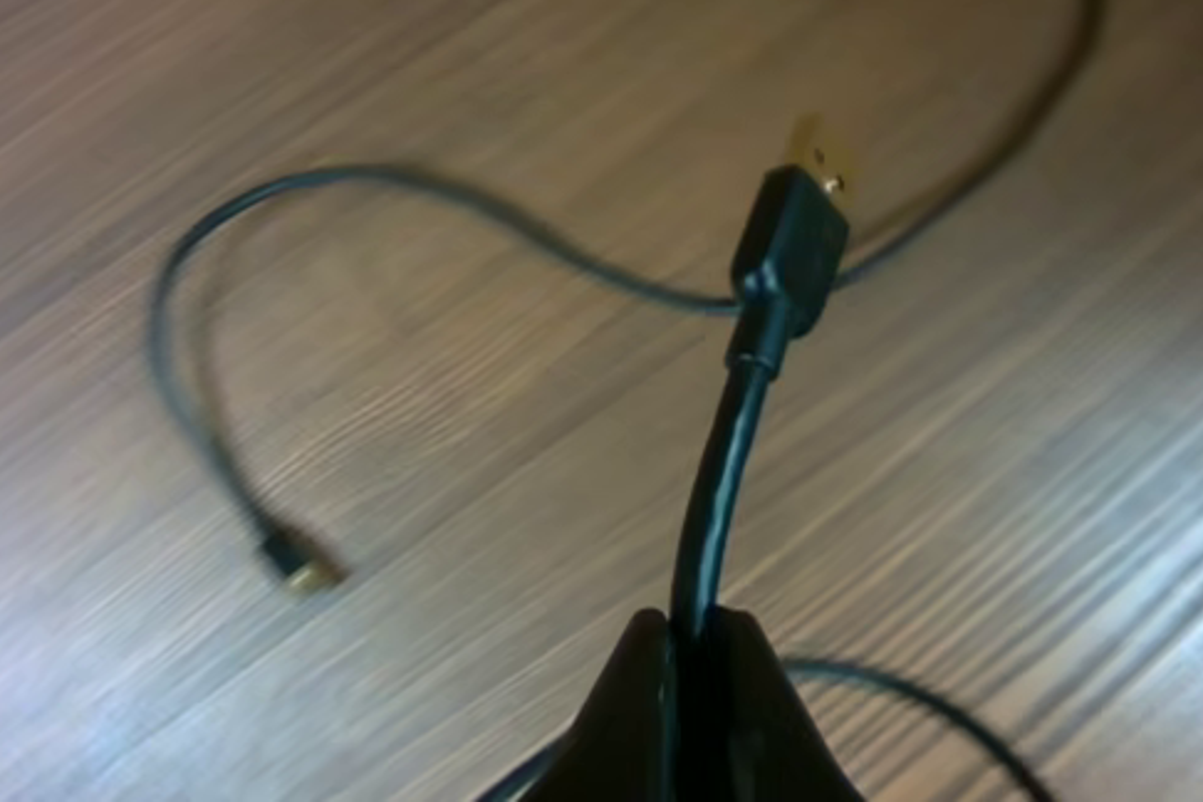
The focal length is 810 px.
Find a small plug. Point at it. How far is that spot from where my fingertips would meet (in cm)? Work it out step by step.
Where the fingertips would meet: at (695, 649), depth ≈ 9.5 cm
Small plug: at (300, 563), depth ≈ 32.1 cm
Forward = object depth - fingertip depth = 32.1 - 9.5 = 22.6 cm
Right of the fingertips ≈ -15.9 cm
Down from the fingertips ≈ 4.9 cm
Total distance = sqrt(forward^2 + right^2 + down^2) = sqrt(22.6^2 + (-15.9)^2 + 4.9^2) = 28.1 cm
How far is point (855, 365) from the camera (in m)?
0.346
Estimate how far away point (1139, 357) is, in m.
0.352
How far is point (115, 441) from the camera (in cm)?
33.1
